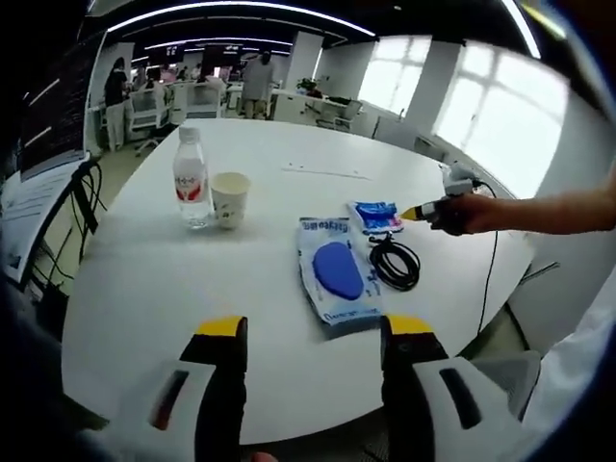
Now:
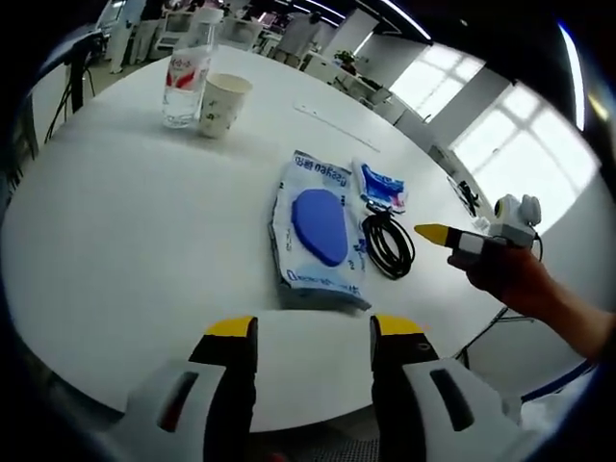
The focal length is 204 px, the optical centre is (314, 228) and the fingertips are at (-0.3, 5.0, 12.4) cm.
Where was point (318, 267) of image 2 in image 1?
[344, 304]
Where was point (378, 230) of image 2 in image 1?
[384, 256]
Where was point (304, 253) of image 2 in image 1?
[332, 297]
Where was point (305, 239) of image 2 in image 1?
[329, 287]
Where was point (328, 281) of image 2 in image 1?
[354, 312]
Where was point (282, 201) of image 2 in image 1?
[304, 265]
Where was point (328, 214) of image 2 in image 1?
[340, 260]
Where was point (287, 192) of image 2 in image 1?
[305, 257]
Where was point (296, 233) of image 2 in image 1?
[322, 285]
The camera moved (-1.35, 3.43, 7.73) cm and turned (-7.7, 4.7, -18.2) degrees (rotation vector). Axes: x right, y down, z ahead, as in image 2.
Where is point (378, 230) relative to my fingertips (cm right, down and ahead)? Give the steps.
Match in image 1: (384, 256)
Lens distortion: small
Without the rotation = (384, 256) rotated by (7.7, -4.7, 18.2) degrees = (358, 246)
Parallax in x = 358 − 378 = -20 px
Pixels from centre = 358 − 314 = 44 px
Depth = (focal length × move right − pixels from centre × move ahead) / parallax = (204 × (-1.35) − 44 × 7.73) / (-20) = (-275.4 − 340.12) / (-20) = -615.52 / (-20) = 30.8 cm
Right of the camera ≈ 10.1 cm
Down from the camera ≈ 0.3 cm
Offset = (right, down, depth) − fingertips = (10.1, 0.3, 30.8) − (-0.3, 5.0, 12.4) = (10.4, -4.7, 18.4) cm
Is that point where the fingertips would close? no
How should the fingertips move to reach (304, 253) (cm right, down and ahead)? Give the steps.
Match in image 1: (332, 297)
Lens distortion: too large to triangulate
Depth ≈ 21.1 cm
Right of the camera = (x − centre x) × depth / focal length = (304 − 314) × 21.1 / 204 = -1.0 cm
Down from the camera = (y − centre y) × depth / focal length = (253 − 228) × 21.1 / 204 = 2.6 cm
Offset = (right, down, depth) − fingertips = (-1.0, 2.6, 21.1) − (-0.3, 5.0, 12.4) = (-0.7, -2.4, 8.7) cm
Is that point where the fingertips would close? no
